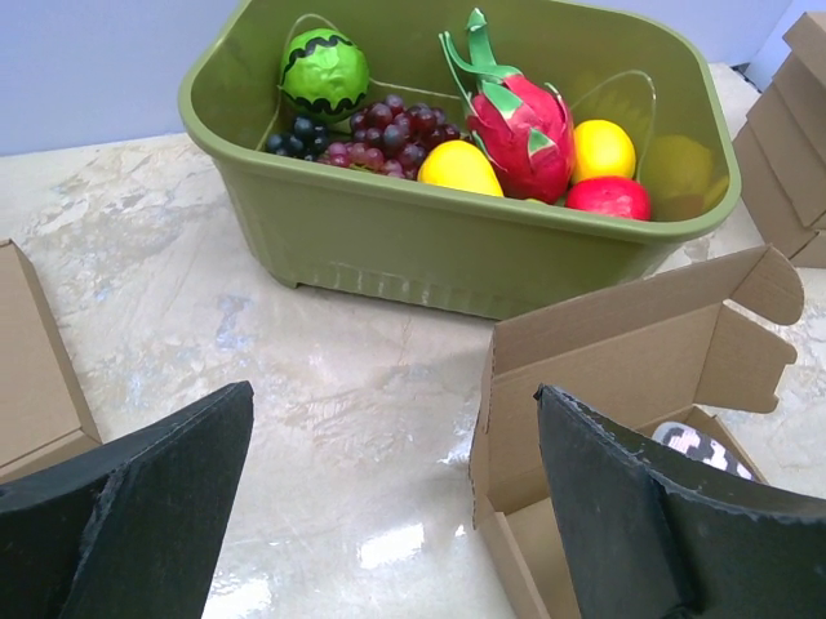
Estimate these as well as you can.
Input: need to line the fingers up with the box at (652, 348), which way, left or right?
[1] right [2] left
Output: [1] right
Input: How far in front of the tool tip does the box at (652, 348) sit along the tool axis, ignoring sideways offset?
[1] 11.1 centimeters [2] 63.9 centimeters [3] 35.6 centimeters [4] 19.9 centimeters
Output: [1] 11.1 centimeters
